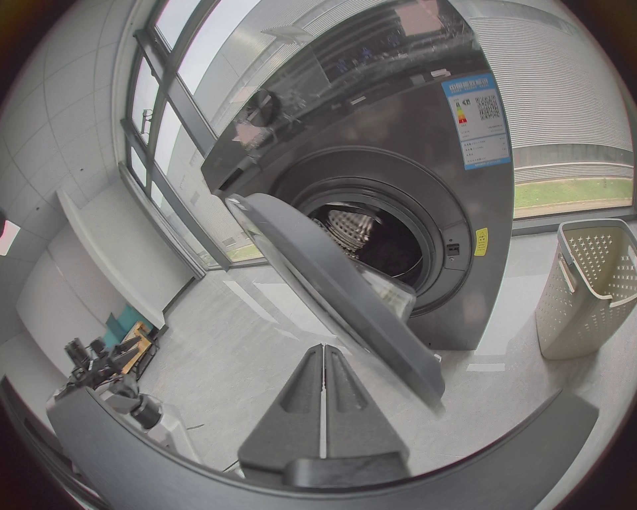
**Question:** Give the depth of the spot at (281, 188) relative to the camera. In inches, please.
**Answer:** Approximately 12.4 in

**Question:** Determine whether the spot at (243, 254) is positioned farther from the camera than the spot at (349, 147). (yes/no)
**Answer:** Yes

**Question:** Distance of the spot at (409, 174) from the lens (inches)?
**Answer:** Approximately 8.1 in

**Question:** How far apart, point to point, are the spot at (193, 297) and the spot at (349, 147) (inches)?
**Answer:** Approximately 125.8 in

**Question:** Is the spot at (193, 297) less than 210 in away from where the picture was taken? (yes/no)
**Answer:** Yes

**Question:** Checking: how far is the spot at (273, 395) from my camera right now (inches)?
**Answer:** Approximately 25.2 in

